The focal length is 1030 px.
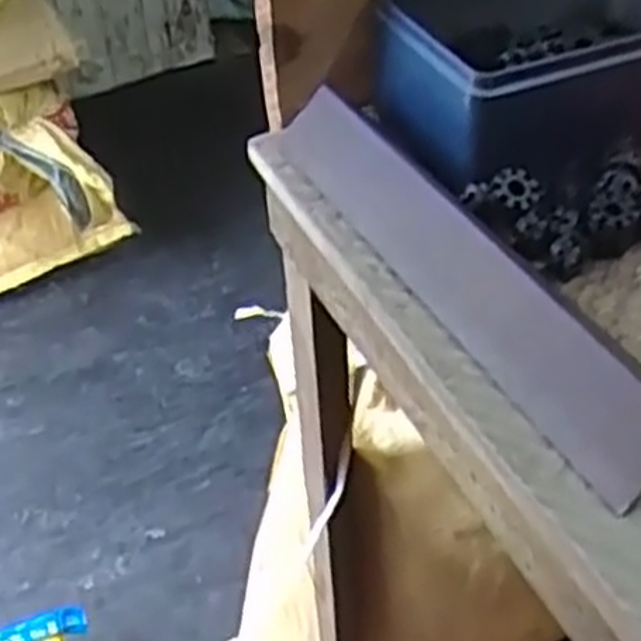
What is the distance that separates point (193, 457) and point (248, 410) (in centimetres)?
10.8

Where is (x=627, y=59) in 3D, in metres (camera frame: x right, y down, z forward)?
(0.128, -0.108, 0.422)

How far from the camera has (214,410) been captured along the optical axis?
1479 mm

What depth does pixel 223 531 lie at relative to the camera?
1.333m

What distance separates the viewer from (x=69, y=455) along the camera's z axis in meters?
1.476

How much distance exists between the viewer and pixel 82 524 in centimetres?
136.4

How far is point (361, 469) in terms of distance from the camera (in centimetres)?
67.2

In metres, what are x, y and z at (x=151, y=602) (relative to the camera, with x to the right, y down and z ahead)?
(-0.202, 0.337, 1.247)

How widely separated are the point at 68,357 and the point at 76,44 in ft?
1.561

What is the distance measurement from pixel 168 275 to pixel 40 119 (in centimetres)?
32.1

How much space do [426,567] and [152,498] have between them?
2.392 ft

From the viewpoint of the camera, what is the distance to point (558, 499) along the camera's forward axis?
32.4 cm

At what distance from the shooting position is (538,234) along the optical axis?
0.406m

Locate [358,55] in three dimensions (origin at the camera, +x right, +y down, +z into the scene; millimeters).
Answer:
(18, -124, 478)

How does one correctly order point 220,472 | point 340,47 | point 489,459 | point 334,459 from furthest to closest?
point 220,472 > point 334,459 > point 340,47 > point 489,459

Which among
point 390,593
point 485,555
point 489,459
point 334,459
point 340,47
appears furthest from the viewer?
point 390,593

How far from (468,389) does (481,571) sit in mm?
364

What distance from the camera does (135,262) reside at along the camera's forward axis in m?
1.738

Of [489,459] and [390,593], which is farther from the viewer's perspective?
[390,593]

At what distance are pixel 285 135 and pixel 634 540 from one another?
251mm

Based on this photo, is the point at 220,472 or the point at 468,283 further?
the point at 220,472

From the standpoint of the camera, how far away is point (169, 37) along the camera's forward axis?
2233mm

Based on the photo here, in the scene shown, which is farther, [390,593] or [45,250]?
[45,250]
